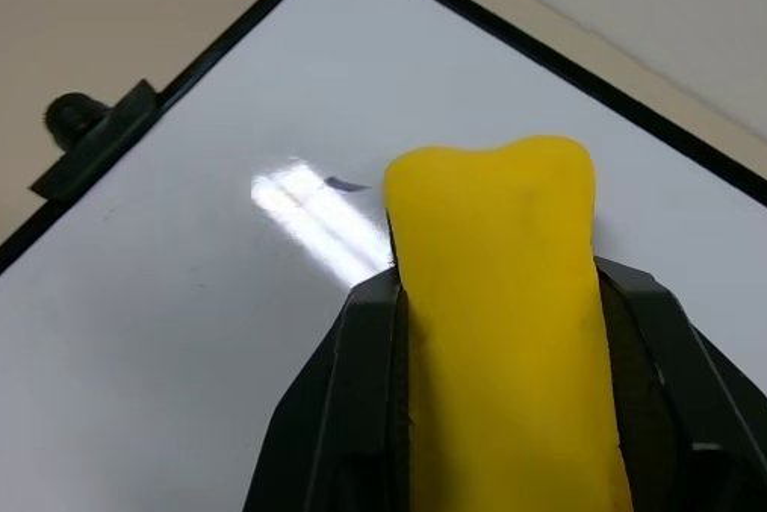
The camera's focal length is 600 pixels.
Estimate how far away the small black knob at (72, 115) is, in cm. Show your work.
True span ≈ 1.1 cm
Endpoints: (52, 135), (91, 99)
Span in the image = sqrt((91 - 52)^2 + (135 - 99)^2) = 53 px
Distance = focal length * true span / span in the image = 600 * 1.1 / 53 = 12.5 cm
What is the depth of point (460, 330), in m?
0.09
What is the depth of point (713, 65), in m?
0.14
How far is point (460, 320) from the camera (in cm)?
8.7
